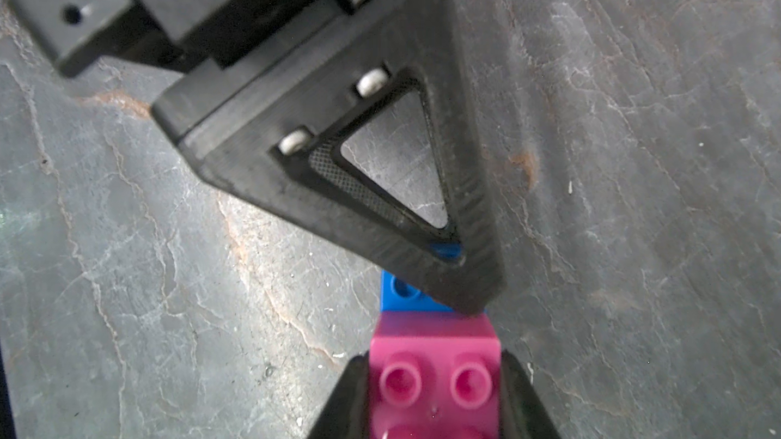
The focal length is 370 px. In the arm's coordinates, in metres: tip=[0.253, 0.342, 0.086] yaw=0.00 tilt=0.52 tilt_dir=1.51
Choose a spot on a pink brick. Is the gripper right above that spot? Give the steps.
Pink brick: pixel (433, 410)
Spot straight below the gripper: (435, 374)
Error right in the image ≈ -0.001 m
Error up in the image ≈ -0.003 m
Image right, in the arm's axes = (cos(yaw), sin(yaw)) = (cos(0.00), sin(0.00)) = (1.000, 0.000)
Image up, in the arm's axes = (-sin(yaw), cos(yaw)) = (0.000, 1.000)
Move = error right * image right + error up * image up = -0.001 * (1.000, 0.000) + (-0.003) * (0.000, 1.000) = (-0.001, -0.003) m
Target = tip + move = (0.253, 0.342) + (-0.001, -0.003) = (0.252, 0.339) m
Length of the move = sqrt((-0.001)^2 + (-0.003)^2) = 0.003 m
Lined up (within 0.02 m)? 0.003 < 0.02, so yes
